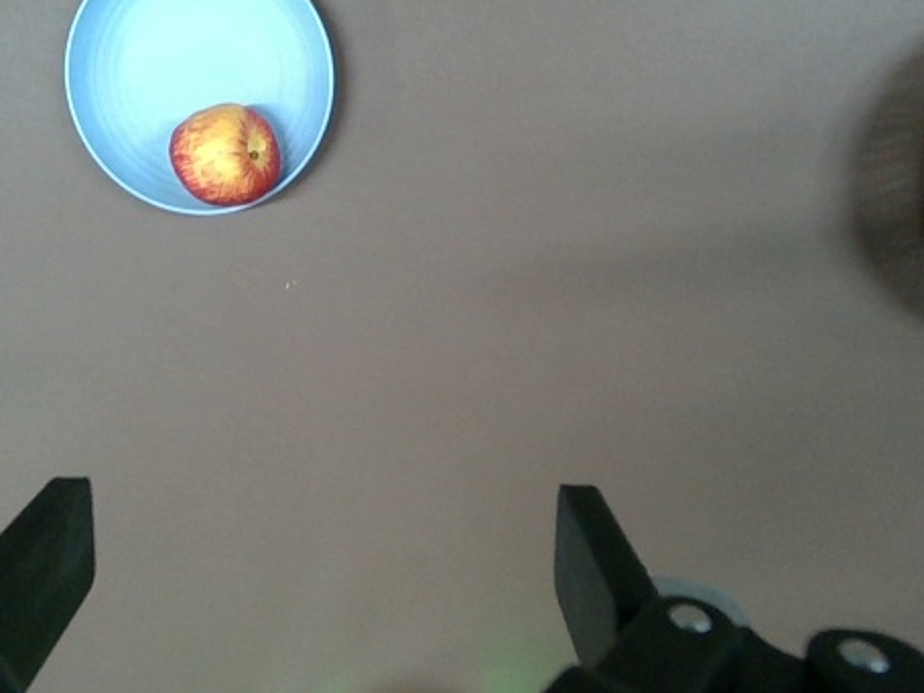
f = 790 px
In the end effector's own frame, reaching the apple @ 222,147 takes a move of 0.095 m to the left, 0.087 m up and 0.382 m forward.
